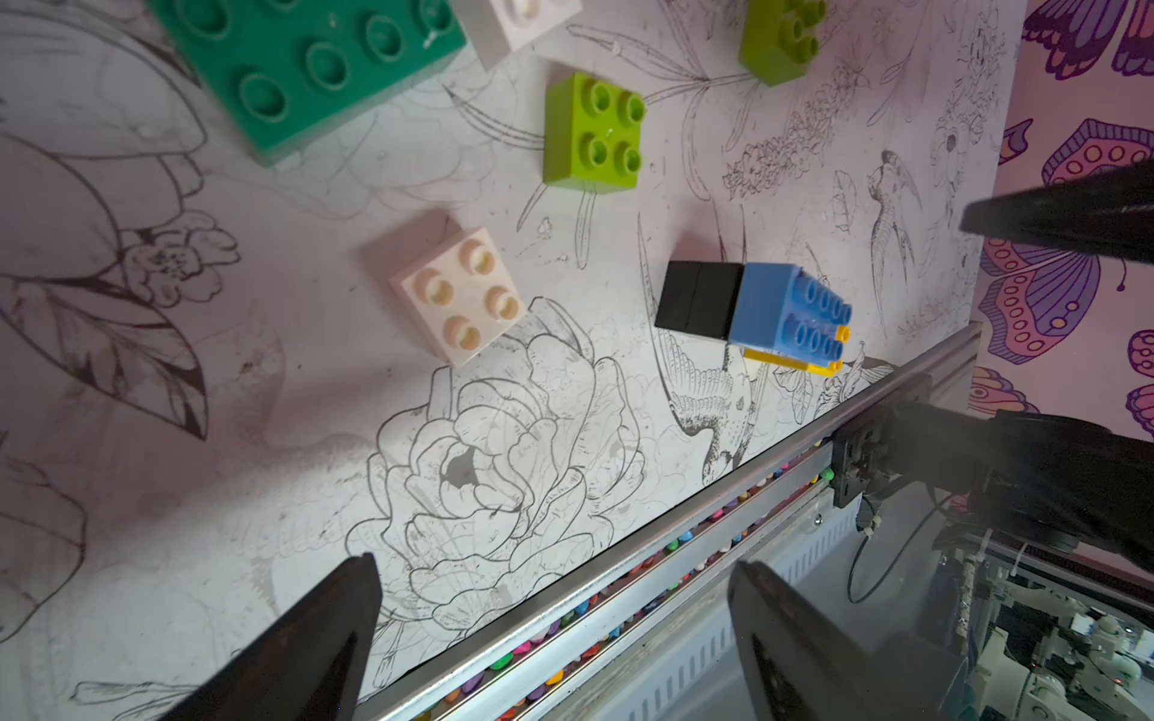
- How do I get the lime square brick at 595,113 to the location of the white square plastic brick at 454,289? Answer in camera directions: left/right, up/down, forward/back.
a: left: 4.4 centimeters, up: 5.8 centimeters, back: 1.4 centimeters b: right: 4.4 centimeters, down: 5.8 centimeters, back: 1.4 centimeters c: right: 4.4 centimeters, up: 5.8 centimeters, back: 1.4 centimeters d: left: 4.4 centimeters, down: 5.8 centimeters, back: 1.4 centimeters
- d
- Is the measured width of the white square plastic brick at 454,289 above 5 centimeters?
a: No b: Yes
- a
